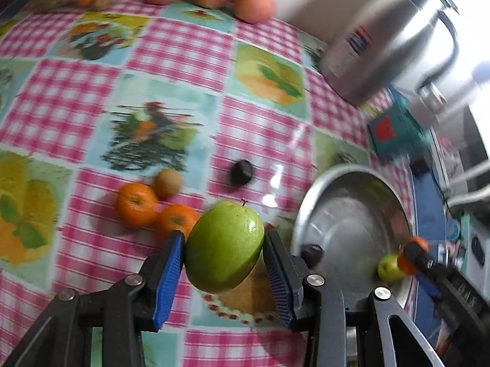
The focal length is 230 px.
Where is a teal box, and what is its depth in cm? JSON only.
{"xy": [395, 132], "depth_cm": 27.9}
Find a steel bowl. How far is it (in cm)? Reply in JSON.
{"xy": [338, 185], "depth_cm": 24.8}
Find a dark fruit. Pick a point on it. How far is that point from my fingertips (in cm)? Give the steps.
Where the fingertips would meet: pixel (220, 235), depth ≈ 13.1 cm
Dark fruit: pixel (242, 171), depth ≈ 21.2 cm
Ahead = object depth − fingertip depth = 21.2 − 13.1 = 8.1 cm
Right of the fingertips ≈ 2.0 cm
Down from the fingertips ≈ -3.7 cm
Straight-line distance = √(ahead² + right² + down²) = √(8.1² + 2.0² + (-3.7)²) = 9.1 cm
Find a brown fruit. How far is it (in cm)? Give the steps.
Position in the image: (167, 182)
Edges: (159, 170), (175, 195)
Apparent size = √((175 − 159)² + (195 − 170)²) = 30 px
Physical size ≈ 2.4 cm
Distance from the camera = focal length × physical size / apparent size = 230 × 2.4 / 30 = 18.4 cm
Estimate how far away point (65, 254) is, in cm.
15.9
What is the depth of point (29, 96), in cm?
18.9
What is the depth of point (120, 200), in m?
0.166
